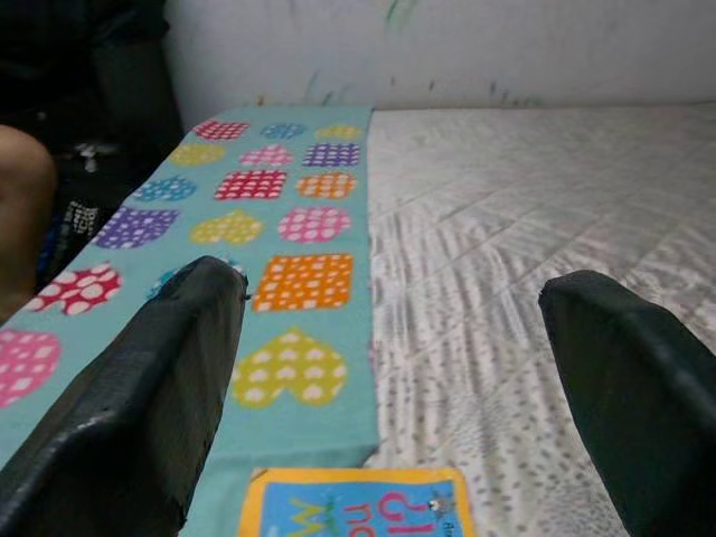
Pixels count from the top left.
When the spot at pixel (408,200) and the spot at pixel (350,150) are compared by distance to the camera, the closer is the spot at pixel (408,200).
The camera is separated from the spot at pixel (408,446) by 438 millimetres.
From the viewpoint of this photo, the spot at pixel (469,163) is 1033 millimetres away.
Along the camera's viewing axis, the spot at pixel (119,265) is 716 millimetres out.
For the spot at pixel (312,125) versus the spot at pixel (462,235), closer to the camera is the spot at pixel (462,235).
